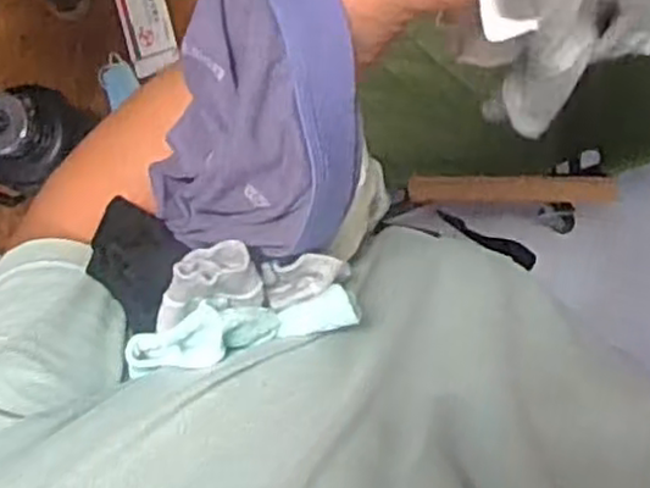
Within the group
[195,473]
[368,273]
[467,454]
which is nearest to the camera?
[195,473]

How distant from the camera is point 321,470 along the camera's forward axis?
1.041 feet

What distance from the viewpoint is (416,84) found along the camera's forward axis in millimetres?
1437

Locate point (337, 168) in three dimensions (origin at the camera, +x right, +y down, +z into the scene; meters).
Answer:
(0.005, -0.032, 0.358)

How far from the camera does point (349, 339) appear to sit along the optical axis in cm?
39.6

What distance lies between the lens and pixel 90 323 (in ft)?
1.255

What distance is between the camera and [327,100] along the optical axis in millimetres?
343

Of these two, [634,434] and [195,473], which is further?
[634,434]

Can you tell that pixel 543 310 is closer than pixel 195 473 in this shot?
No

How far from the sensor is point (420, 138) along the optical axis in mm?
1480

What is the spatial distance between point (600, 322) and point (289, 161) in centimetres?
145.1

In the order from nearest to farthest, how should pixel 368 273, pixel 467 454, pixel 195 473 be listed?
1. pixel 195 473
2. pixel 467 454
3. pixel 368 273

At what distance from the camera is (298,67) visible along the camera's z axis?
0.335 metres

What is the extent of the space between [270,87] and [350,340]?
0.127 m

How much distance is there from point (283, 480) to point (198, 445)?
36 mm

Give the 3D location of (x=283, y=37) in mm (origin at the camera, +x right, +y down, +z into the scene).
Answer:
(-16, -81, 331)

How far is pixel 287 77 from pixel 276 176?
0.134 ft

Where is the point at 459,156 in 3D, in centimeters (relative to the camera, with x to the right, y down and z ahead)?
(23.2, -15.1, 148.3)

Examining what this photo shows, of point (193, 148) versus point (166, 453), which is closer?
point (166, 453)

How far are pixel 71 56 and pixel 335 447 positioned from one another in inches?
42.20

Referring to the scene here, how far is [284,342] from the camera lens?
37.7 cm

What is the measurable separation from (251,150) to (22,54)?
0.986 meters

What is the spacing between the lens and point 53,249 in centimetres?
41.1
